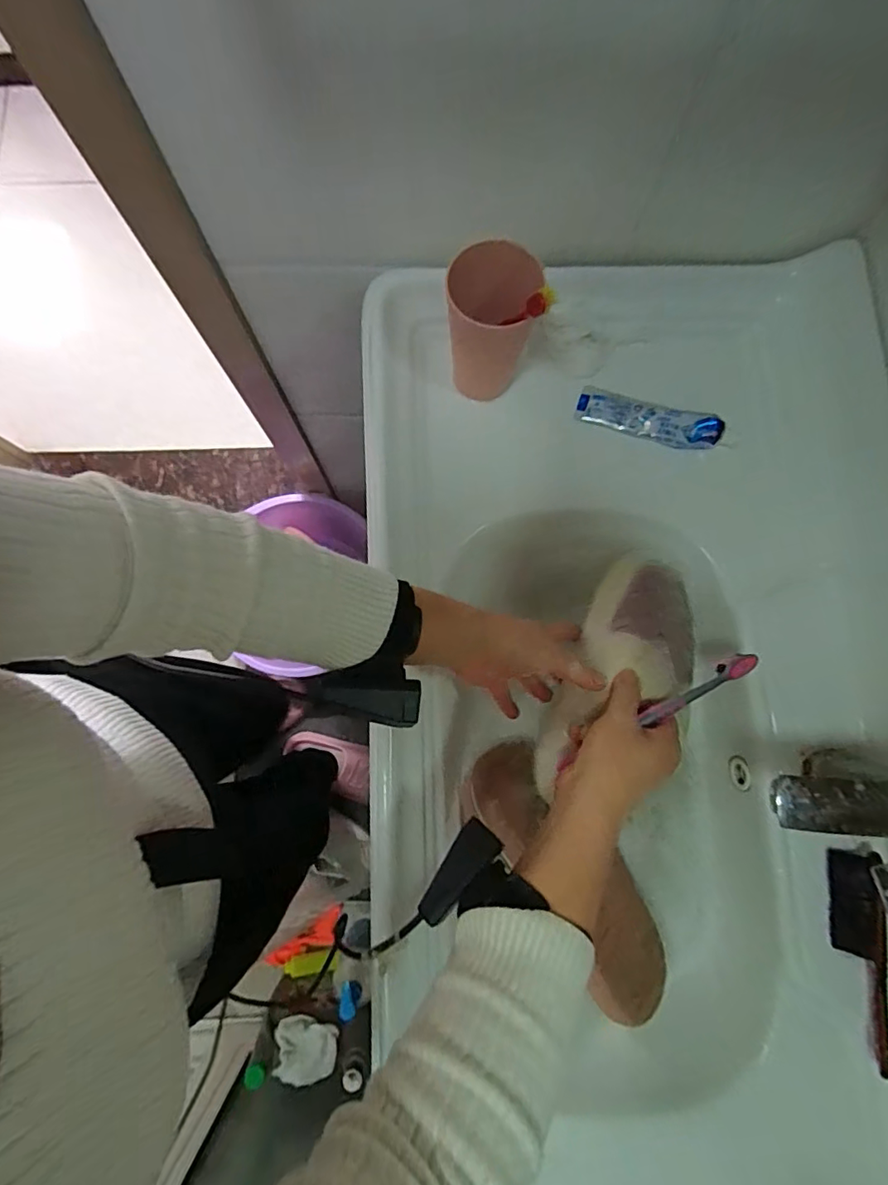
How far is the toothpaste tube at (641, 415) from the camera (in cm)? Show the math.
Opposite edges: (575, 406), (722, 438)
Actual span: about 15.2 cm
Apparent span = sqrt((722 - 575)^2 + (438 - 406)^2) = 150 px
Focal length: about 520 px
Depth = focal length * actual span / apparent span = 520 * 15.2 / 150 = 52.7 cm
